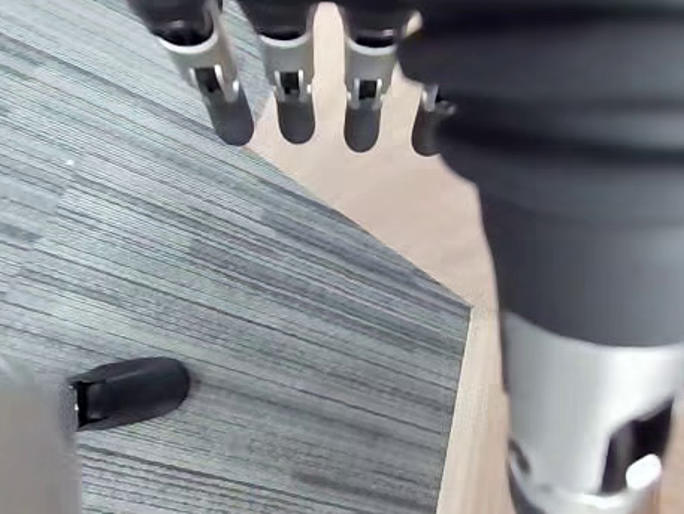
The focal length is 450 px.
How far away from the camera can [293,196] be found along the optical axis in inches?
25.57

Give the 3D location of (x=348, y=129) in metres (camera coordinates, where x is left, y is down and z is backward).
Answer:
(-0.003, -0.050, -0.172)

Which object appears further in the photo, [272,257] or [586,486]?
[272,257]

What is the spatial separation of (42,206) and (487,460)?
0.651 meters

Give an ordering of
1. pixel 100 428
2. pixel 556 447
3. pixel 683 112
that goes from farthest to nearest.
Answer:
1. pixel 100 428
2. pixel 556 447
3. pixel 683 112

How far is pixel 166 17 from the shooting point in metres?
0.096

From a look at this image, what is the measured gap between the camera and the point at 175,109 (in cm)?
61.5

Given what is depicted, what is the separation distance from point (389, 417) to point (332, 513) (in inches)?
5.36

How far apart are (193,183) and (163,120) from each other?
9.5 cm

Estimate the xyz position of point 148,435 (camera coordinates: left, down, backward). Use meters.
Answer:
(0.220, 0.201, -0.536)

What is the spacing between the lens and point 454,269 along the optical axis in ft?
1.926

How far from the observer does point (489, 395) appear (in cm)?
65.4

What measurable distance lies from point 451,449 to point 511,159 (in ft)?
2.267

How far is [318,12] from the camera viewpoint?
32.2 cm

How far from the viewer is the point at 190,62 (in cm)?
12.3

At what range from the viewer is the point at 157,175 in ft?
1.937

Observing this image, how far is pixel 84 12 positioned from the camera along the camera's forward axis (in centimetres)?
60.1

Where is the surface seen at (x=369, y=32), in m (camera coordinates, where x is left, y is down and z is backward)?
(-0.007, -0.059, -0.115)

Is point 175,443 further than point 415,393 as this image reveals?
No

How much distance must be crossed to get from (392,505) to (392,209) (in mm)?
399

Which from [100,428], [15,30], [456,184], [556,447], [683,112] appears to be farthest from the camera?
[15,30]

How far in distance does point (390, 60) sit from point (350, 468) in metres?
0.591

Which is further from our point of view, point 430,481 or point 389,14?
point 430,481
